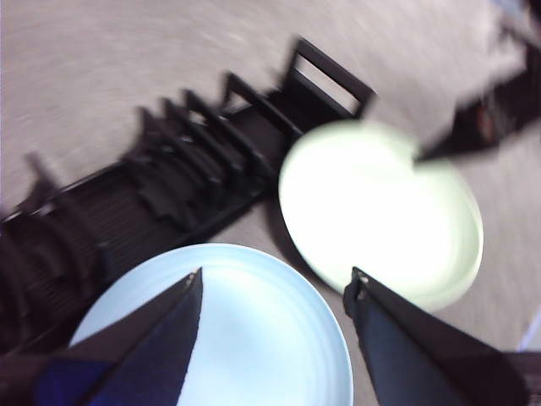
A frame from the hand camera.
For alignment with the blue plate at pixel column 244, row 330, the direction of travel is left.
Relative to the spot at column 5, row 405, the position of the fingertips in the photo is higher.
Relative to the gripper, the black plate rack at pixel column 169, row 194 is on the left.
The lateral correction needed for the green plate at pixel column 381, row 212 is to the right.
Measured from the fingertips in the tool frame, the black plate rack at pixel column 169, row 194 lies 0.102 m left, 0.048 m down and 0.236 m forward.
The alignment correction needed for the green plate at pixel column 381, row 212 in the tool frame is 0.110 m right and 0.080 m down.
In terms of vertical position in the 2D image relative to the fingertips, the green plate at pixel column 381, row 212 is further up.
